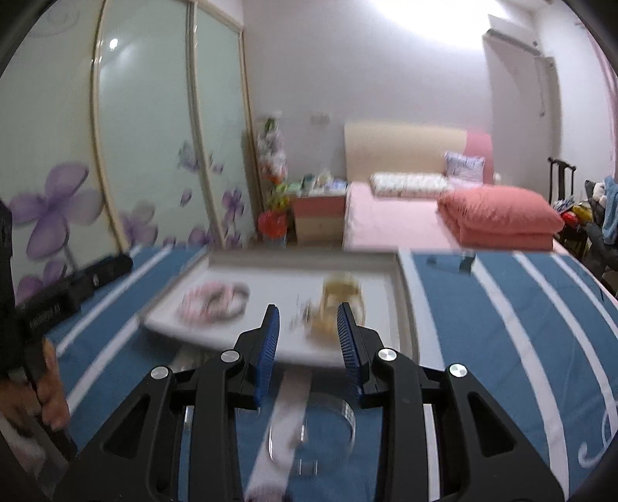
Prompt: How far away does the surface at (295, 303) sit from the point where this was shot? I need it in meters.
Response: Depth: 0.309 meters.

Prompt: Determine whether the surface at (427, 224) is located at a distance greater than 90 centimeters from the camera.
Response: Yes

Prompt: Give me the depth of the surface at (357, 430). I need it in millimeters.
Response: Its depth is about 151 millimeters.

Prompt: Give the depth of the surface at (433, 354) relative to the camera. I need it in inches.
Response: The depth is 8.2 inches.

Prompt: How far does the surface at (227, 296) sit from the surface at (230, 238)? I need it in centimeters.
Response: Close to 161.2 centimeters.

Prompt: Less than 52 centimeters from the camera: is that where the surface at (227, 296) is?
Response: Yes

